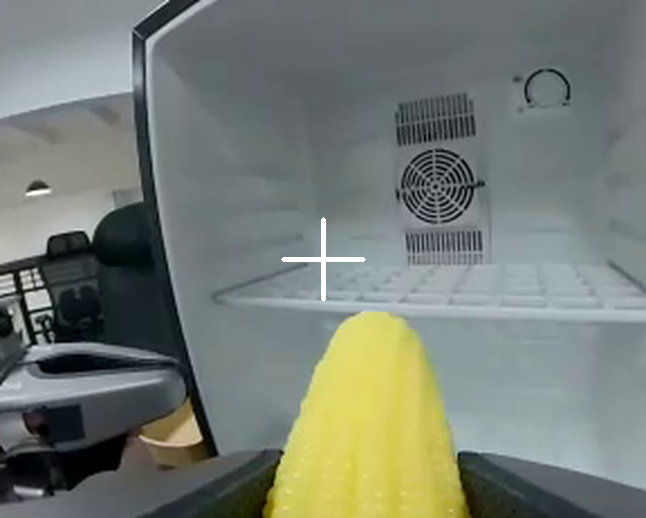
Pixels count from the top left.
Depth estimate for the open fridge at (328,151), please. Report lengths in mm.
That's 432 mm.
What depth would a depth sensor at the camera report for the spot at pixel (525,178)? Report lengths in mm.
Estimated at 315 mm.
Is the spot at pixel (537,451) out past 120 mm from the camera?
Yes.
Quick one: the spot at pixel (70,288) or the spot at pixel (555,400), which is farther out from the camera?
The farther one is the spot at pixel (70,288).
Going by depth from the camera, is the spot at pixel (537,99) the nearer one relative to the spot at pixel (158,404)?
No.
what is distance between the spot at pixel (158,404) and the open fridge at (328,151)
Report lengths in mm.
356 mm
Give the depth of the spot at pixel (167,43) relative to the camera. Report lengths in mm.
I'd estimate 270 mm.
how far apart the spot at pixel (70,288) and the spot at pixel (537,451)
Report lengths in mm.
3083 mm
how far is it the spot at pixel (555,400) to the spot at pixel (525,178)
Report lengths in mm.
That's roughly 262 mm.
